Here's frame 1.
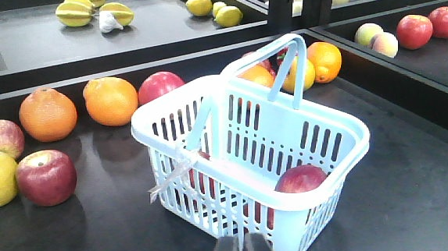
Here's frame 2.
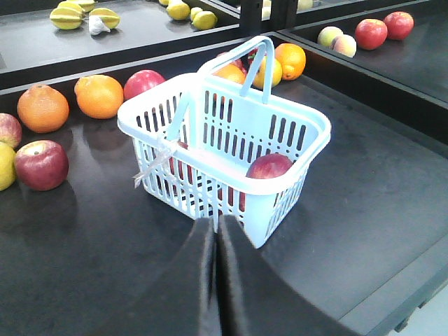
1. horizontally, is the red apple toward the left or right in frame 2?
right
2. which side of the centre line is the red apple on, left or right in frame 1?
right
